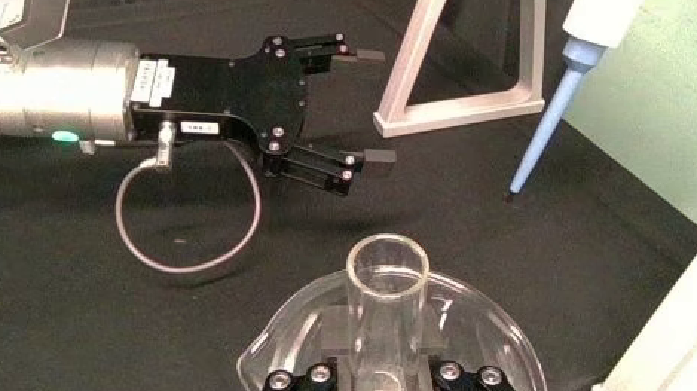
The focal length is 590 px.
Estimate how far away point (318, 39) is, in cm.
37.1
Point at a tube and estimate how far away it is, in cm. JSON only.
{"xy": [387, 265], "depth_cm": 14.2}
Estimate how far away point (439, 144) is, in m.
0.50
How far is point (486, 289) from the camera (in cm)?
37.7
